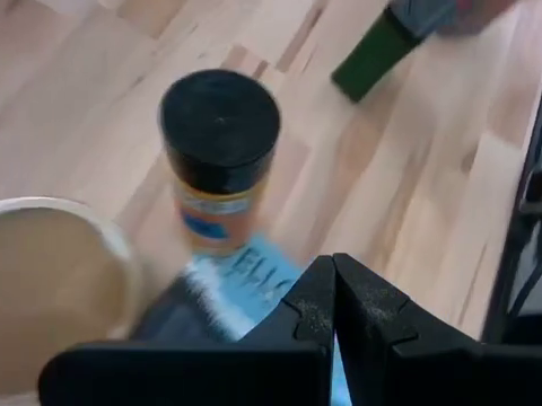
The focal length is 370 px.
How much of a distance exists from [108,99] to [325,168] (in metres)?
0.152

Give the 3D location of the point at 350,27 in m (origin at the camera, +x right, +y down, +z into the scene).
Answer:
(0.067, -0.147, 0.303)

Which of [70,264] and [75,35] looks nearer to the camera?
[70,264]

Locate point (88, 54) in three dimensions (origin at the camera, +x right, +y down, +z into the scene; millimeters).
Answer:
(-116, -95, 240)

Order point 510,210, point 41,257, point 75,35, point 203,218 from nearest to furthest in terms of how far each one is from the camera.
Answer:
point 203,218, point 41,257, point 75,35, point 510,210

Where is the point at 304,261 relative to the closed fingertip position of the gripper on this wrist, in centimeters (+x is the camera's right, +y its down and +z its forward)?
(0.6, 2.0, 14.3)

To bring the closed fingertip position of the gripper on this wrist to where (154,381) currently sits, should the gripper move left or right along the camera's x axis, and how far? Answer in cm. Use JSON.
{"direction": "left", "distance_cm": 2.8}

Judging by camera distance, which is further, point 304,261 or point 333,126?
point 333,126

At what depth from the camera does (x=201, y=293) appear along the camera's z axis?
22.3 centimetres

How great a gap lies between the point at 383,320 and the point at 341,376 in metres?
0.188

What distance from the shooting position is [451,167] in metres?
0.303

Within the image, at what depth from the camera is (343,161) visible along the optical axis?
0.904 ft

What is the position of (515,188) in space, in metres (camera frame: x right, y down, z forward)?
(0.224, -0.013, 0.319)

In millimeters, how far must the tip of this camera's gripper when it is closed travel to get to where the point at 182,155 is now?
62

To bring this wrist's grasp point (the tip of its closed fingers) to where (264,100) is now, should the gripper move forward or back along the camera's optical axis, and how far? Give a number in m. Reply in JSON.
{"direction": "forward", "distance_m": 0.030}

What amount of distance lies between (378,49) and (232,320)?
0.196 metres

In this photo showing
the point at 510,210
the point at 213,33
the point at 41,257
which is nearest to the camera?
the point at 41,257

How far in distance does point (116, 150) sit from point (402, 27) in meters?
0.189

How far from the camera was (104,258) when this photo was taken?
0.214 m

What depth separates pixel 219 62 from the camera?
264 mm

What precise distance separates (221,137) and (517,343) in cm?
29.8

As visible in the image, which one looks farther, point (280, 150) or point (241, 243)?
point (280, 150)

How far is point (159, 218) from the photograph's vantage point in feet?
0.758

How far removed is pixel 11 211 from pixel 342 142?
0.216 meters

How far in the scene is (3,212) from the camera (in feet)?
0.678

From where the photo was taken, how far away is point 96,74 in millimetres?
239

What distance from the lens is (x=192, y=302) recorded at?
0.723 ft
